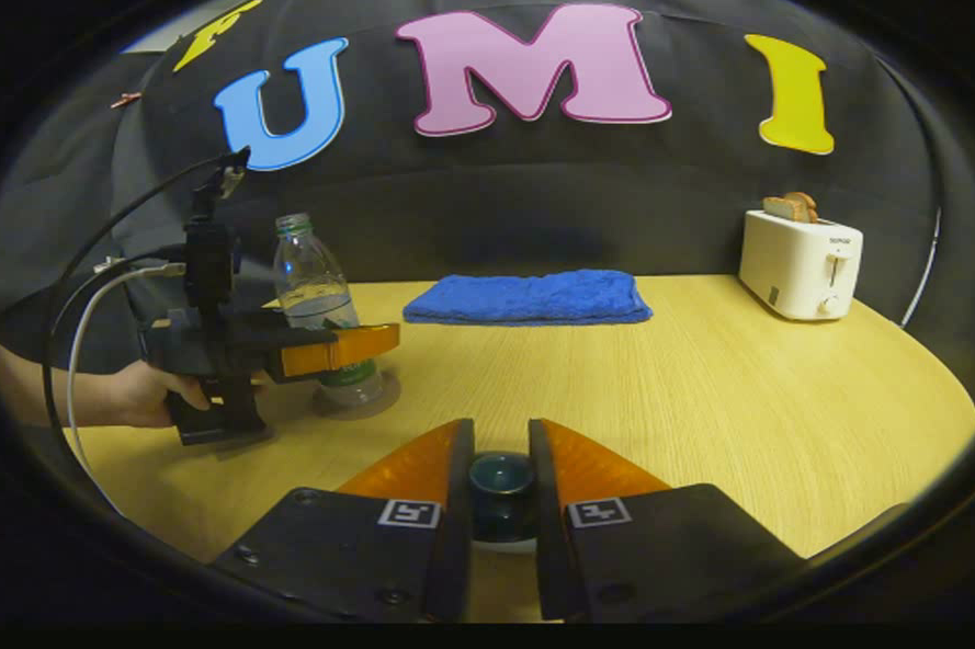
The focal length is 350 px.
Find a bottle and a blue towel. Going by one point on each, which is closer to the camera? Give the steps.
Bottle: pixel (314, 295), depth ≈ 27.1 cm
Blue towel: pixel (587, 295), depth ≈ 54.2 cm
Depths: 27.1 < 54.2
Closer: bottle
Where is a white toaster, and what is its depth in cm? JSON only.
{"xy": [791, 281], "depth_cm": 37.2}
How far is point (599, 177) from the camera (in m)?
0.546
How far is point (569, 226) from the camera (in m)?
0.609
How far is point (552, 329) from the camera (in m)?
0.496
